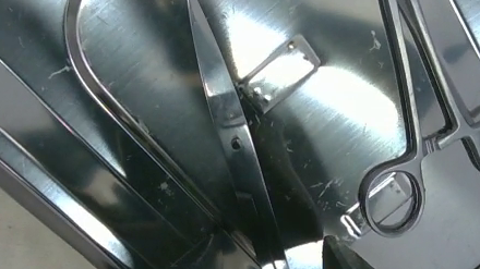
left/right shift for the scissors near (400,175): 1.8 in to the right
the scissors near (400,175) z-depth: 6.1 in
